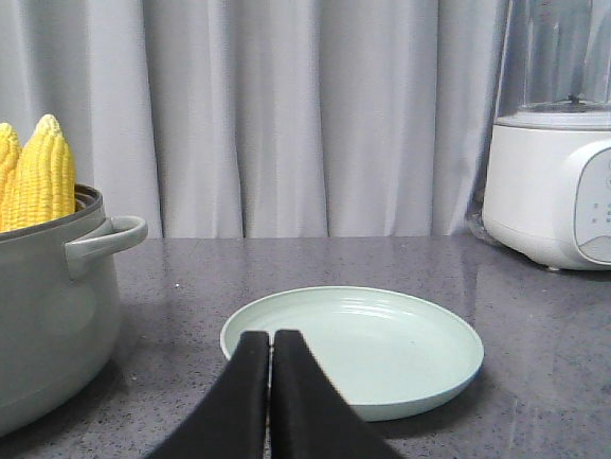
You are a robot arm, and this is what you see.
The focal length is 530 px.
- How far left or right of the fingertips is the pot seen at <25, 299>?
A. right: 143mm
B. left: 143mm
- B
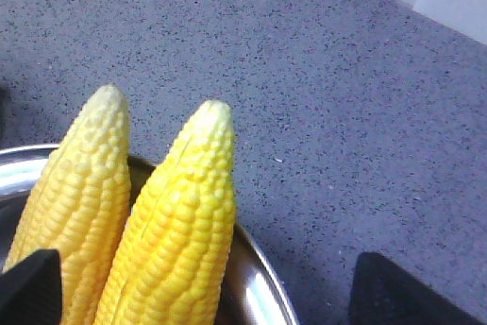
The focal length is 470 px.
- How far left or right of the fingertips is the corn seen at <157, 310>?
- Left: 20mm.
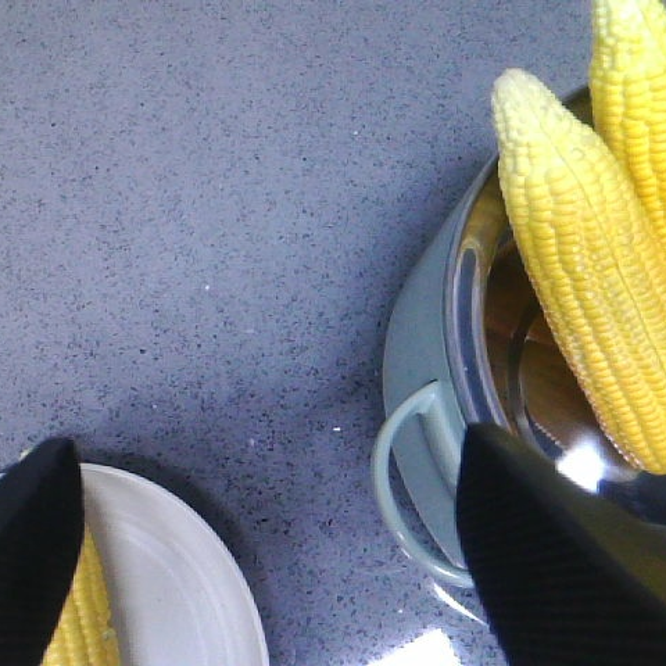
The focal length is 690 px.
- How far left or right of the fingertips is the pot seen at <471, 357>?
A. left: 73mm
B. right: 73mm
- B
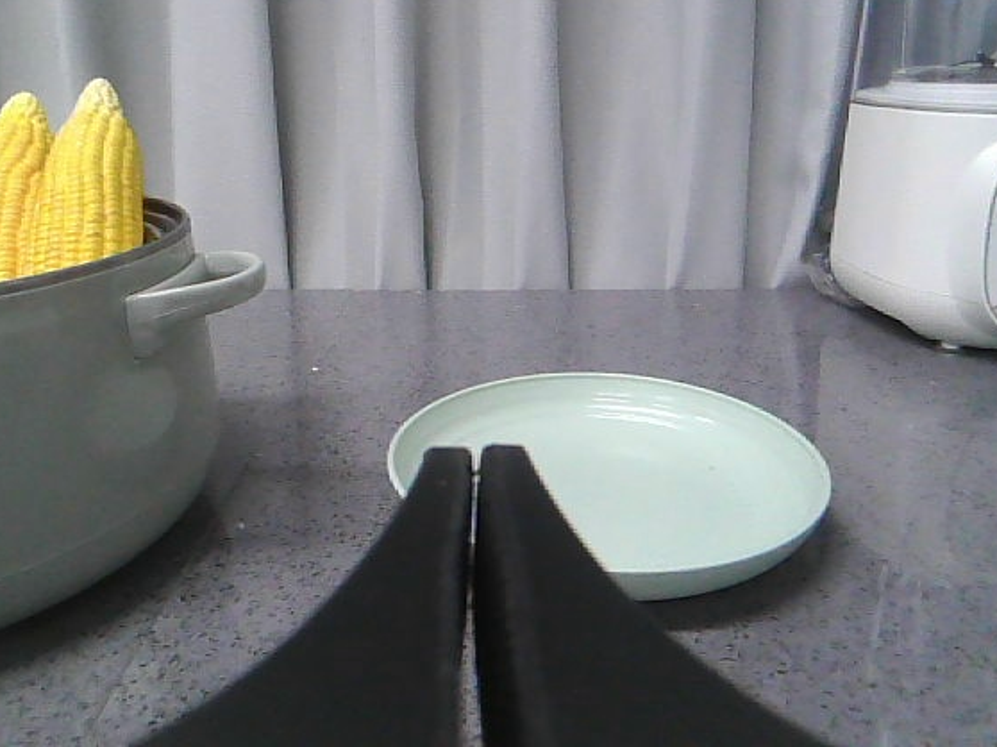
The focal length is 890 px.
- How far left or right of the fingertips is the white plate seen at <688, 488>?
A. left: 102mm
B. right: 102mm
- B
